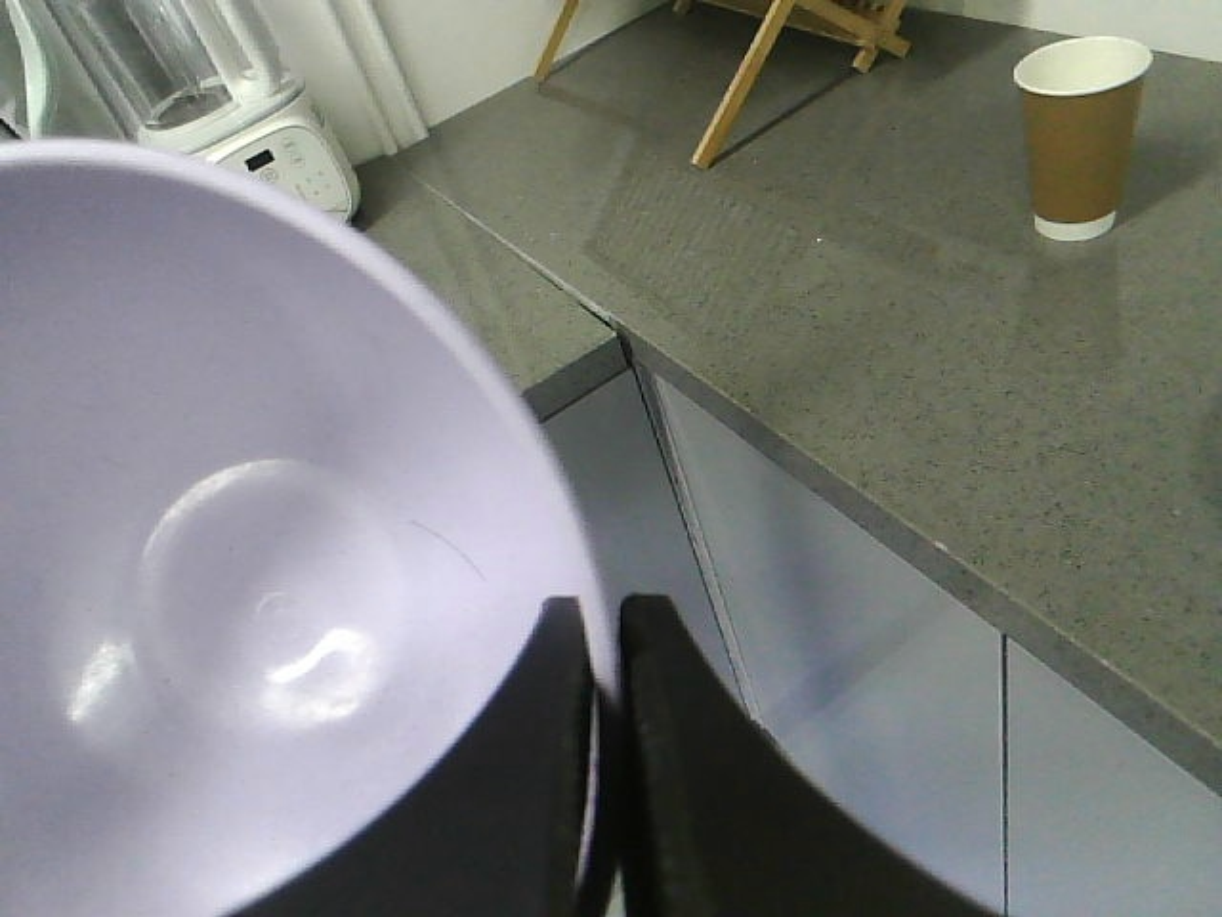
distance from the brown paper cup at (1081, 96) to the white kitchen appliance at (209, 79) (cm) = 90.7
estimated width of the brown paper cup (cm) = 7.3
